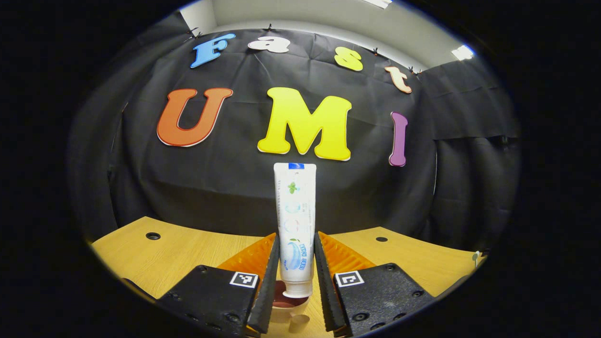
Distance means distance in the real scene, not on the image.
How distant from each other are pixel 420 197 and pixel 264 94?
1.097 m

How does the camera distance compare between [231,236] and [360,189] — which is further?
[360,189]

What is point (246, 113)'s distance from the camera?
53.2cm

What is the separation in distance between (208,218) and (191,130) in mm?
391

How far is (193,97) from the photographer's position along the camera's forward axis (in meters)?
0.478

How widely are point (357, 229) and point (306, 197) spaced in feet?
2.214

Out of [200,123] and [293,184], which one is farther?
[200,123]

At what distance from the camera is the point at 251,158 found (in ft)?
1.715

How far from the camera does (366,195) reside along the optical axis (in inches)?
25.45

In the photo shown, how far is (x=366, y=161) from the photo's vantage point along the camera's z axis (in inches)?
25.00

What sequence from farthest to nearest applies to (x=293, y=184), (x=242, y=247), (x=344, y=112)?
(x=344, y=112), (x=242, y=247), (x=293, y=184)

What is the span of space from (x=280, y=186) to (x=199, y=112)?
602 mm

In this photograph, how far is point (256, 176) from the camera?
52.2 centimetres

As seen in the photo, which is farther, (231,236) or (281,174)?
(231,236)

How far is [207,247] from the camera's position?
1.158 ft

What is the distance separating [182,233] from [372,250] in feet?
2.305

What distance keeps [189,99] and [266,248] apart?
2.374 ft

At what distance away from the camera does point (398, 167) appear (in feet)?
2.301

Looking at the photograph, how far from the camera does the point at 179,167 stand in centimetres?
44.1

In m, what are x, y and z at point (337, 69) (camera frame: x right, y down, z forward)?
(0.206, -0.621, 0.649)

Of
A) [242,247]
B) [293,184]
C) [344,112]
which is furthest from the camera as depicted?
[344,112]

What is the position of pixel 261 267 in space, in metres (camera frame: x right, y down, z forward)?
(-0.025, 0.072, 0.076)

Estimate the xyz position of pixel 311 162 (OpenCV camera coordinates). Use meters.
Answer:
(0.044, -0.027, 0.577)
